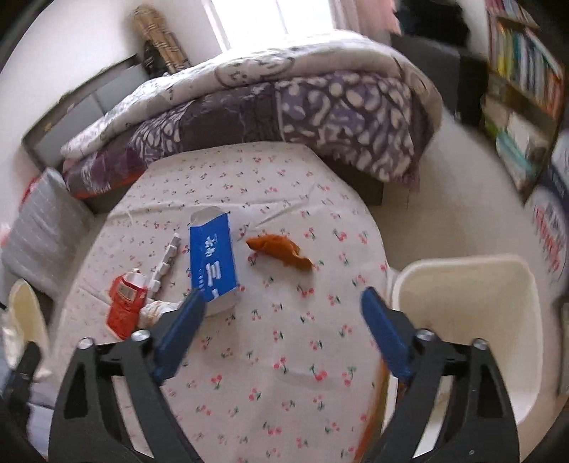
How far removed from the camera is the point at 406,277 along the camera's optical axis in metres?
0.199

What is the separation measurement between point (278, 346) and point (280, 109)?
0.405 m

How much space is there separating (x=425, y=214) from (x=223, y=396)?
613mm

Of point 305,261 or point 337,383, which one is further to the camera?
point 305,261

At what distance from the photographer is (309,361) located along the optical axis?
17.8 centimetres

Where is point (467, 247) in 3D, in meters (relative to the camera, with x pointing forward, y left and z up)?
(0.431, -0.483, -0.037)

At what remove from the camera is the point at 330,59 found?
342mm

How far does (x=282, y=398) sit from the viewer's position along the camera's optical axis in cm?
16.2

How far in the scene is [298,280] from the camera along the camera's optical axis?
230 mm

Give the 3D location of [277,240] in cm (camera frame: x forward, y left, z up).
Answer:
(24.6, 0.8, -0.8)

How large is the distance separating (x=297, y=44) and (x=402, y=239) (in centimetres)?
59.7

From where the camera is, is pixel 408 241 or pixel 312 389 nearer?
pixel 312 389

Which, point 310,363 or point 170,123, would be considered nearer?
point 310,363

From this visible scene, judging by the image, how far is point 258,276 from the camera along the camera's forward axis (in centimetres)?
24.5

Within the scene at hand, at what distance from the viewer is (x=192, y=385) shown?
0.602 ft

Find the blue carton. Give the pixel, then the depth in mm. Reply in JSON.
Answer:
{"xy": [211, 256], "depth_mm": 232}

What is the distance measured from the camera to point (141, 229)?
13.88 inches

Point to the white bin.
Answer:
(462, 320)

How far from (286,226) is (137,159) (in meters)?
0.587
